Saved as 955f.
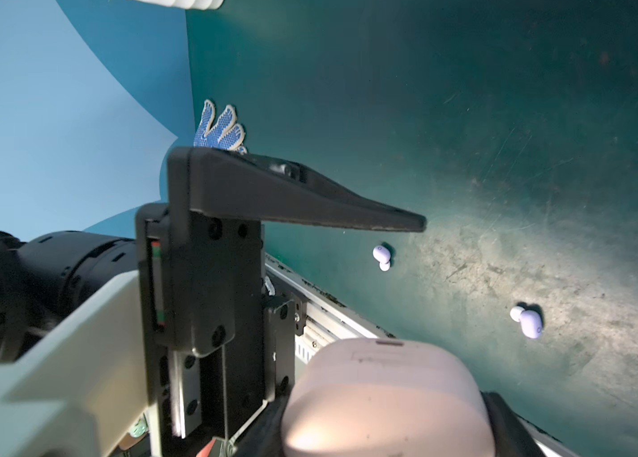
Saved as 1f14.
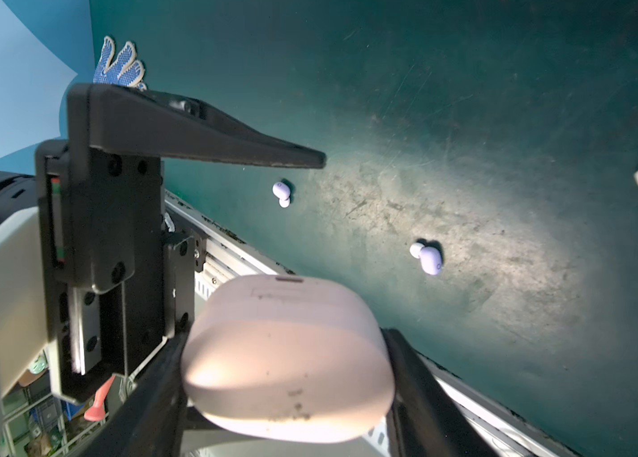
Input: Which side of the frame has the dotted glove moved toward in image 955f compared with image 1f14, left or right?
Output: Right.
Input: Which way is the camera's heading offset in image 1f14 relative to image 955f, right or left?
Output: Right.
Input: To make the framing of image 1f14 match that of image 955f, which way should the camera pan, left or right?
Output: Left.
